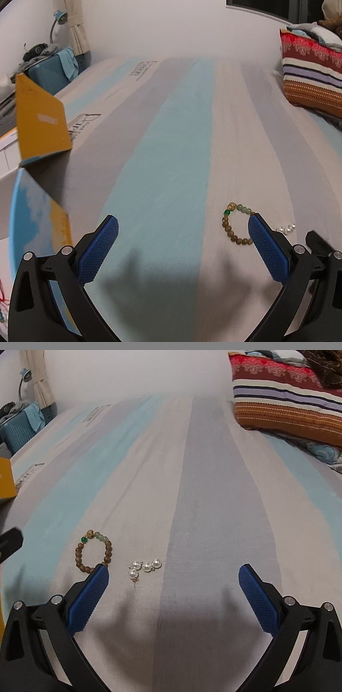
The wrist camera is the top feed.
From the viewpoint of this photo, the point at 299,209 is 8.0 in away.
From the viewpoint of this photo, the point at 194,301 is 5.5 in away.
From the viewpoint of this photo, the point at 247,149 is 12.2 in away.
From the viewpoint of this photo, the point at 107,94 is 22.4 in away.
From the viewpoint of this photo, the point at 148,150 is 12.4 in away.
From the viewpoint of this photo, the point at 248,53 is 28.5 in away.
